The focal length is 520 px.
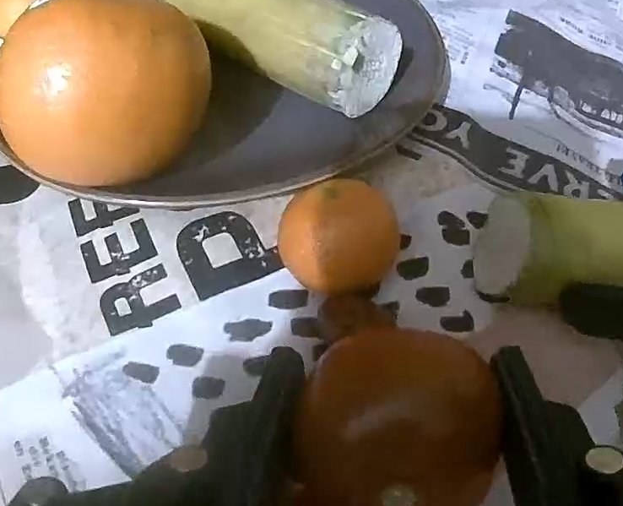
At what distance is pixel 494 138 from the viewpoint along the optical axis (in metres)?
0.199

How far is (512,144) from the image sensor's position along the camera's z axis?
0.198 meters

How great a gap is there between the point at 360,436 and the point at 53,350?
95 mm

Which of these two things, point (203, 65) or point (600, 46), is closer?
point (203, 65)

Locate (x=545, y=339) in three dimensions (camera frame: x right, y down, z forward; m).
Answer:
(0.070, 0.027, 0.144)

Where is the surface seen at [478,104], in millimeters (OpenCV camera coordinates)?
(71, -64, 208)

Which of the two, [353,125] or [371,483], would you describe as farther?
[353,125]

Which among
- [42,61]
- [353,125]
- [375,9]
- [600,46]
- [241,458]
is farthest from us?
[600,46]

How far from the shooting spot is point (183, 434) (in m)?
0.126

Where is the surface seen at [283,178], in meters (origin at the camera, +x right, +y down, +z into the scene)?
(-0.008, -0.022, 0.151)

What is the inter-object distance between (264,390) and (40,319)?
0.082 metres

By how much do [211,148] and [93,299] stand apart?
0.206ft

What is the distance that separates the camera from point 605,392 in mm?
133

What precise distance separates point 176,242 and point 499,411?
10.7cm

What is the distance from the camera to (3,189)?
16.2cm

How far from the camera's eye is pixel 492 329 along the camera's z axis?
0.479ft

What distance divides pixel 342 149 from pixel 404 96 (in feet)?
0.126

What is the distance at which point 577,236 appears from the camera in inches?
5.21

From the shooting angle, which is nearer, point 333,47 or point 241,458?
point 241,458

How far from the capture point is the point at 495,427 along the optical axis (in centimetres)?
9.5

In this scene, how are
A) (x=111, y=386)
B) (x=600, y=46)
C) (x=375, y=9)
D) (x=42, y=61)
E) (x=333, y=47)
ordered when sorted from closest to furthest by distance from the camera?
(x=42, y=61)
(x=111, y=386)
(x=333, y=47)
(x=375, y=9)
(x=600, y=46)

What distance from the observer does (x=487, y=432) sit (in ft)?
0.309

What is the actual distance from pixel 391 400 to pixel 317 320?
0.058 m
